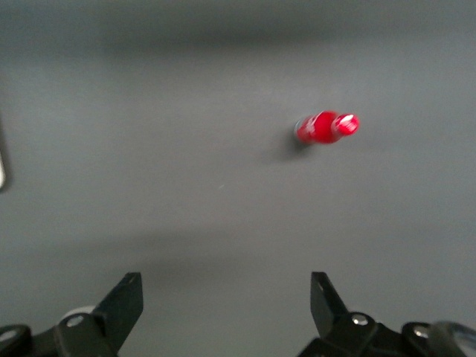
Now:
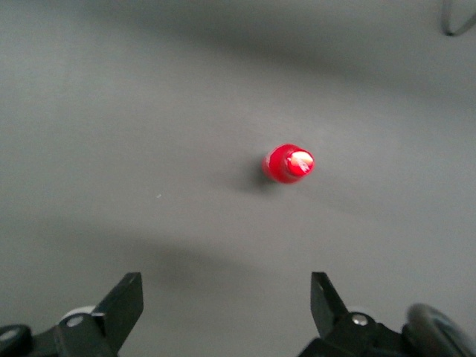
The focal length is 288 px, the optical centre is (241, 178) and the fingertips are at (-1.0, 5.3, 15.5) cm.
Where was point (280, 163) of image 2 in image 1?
[330, 129]
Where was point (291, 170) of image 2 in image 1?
[342, 132]
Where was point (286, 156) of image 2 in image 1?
[335, 122]
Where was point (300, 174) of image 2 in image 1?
[348, 133]
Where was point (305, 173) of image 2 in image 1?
[353, 131]
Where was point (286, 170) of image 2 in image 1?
[338, 133]
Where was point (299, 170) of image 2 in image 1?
[348, 130]
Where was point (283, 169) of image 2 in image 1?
[335, 134]
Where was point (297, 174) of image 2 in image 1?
[346, 134]
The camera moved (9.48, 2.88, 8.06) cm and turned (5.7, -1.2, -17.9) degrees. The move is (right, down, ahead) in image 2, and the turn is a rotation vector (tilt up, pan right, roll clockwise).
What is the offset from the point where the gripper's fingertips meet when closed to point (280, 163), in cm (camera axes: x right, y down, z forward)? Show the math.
In image 1: (330, 129)
Lens distortion: small
Corrected for the turn = (330, 129) rotated by (-5.7, 1.2, 17.9) degrees = (342, 188)
Disparity in x = 342 - 280 = 62 px
Pixels from centre = 342 - 241 = 101 px
Depth = (focal length * move right - pixels from centre * move ahead) / disparity = (288 * 9.48 - 101 * 8.06) / 62 = (2730.24 - 814.06) / 62 = 1916.18 / 62 = 30.9 cm
Right of the camera = (x - centre x) * depth / focal length = (280 - 241) * 30.9 / 288 = 4.2 cm
Down from the camera = (y - centre y) * depth / focal length = (163 - 178) * 30.9 / 288 = -1.6 cm
From the fingertips = (right, down, depth) - fingertips = (4.2, -1.6, 30.9) - (-1.0, 5.3, 15.5) = (5.2, -6.9, 15.4) cm
Between the fingers? no
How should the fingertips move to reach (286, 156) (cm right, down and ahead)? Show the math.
In image 1: (335, 122)
Lens distortion: small
Corrected for the turn = (335, 122) rotated by (-5.7, 1.2, 17.9) degrees = (349, 183)
Disparity in x = 349 - 286 = 63 px
Pixels from centre = 349 - 241 = 108 px
Depth = (focal length * move right - pixels from centre * move ahead) / disparity = (288 * 9.48 - 108 * 8.06) / 63 = (2730.24 - 870.48) / 63 = 1859.76 / 63 = 29.5 cm
Right of the camera = (x - centre x) * depth / focal length = (286 - 241) * 29.5 / 288 = 4.6 cm
Down from the camera = (y - centre y) * depth / focal length = (156 - 178) * 29.5 / 288 = -2.3 cm
From the fingertips = (right, down, depth) - fingertips = (4.6, -2.3, 29.5) - (-1.0, 5.3, 15.5) = (5.6, -7.6, 14.0) cm
Between the fingers? no
